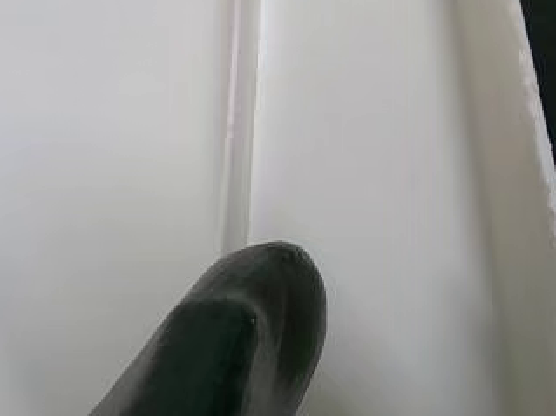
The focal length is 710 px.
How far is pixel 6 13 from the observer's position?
18.5cm

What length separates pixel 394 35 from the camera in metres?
0.171

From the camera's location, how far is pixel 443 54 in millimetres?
166

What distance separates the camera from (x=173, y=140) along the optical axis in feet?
0.531

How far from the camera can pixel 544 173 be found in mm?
107

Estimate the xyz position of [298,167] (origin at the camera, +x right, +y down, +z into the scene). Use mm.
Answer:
(5, -9, 153)

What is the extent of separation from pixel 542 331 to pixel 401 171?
5.8cm

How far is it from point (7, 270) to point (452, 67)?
0.105 m

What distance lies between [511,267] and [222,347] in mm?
65

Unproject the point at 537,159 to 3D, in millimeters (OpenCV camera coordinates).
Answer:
(42, -8, 110)

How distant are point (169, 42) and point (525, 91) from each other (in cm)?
9.3

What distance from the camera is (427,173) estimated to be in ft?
0.484

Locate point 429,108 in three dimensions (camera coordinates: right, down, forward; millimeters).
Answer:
(34, -23, 158)

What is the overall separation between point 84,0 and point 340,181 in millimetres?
84

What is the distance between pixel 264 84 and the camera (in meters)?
0.166

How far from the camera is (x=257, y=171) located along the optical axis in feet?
0.502

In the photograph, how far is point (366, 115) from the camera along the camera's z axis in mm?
159

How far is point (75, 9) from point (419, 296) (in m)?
0.114
